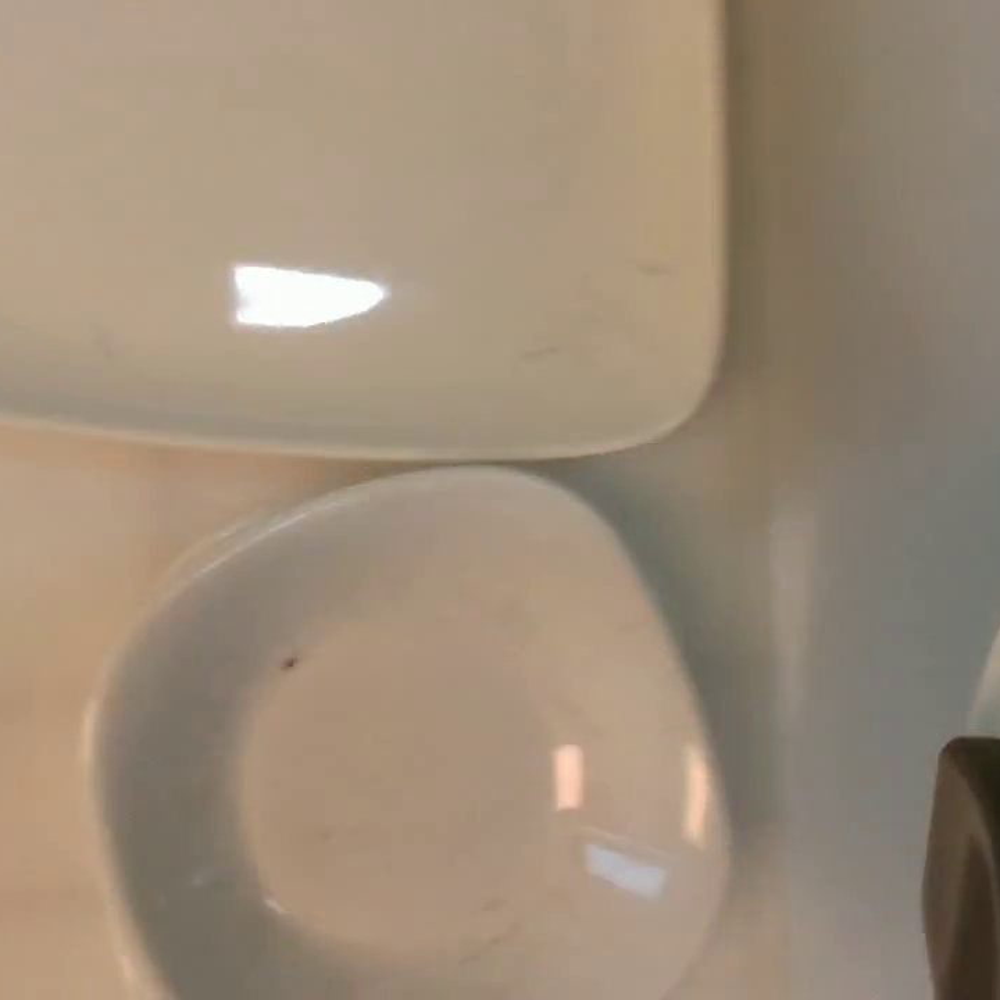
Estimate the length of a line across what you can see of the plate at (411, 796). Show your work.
Physical size: about 12.0 cm
Edges: (90, 734), (704, 734)
Size in the image = 704 - 90 = 614 px
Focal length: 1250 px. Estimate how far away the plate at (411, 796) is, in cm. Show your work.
Distance = focal length * physical size / size in the image = 1250 * 12.0 / 614 = 24.4 cm
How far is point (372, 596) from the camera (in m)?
0.245
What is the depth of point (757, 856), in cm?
32.0
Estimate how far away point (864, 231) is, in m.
0.287
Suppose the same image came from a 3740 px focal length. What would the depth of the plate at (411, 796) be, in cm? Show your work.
Distance = focal length * physical size / size in the image = 3740 * 12.0 / 614 = 73.1 cm
